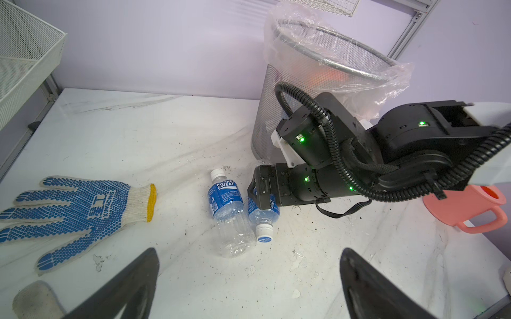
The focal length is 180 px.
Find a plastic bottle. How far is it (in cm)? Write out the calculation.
Pixel: (237, 237)
Edge pixels: (212, 216), (243, 208)
Size in pixels = √((243 − 212)² + (216 − 208)²) = 32 px
True size ≈ 6.0 cm
Depth = focal length × true size / size in pixels = 180 × 6.0 / 32 = 33.8 cm
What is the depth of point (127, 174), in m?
0.382
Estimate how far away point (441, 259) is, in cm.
42.7
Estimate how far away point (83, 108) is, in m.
0.475
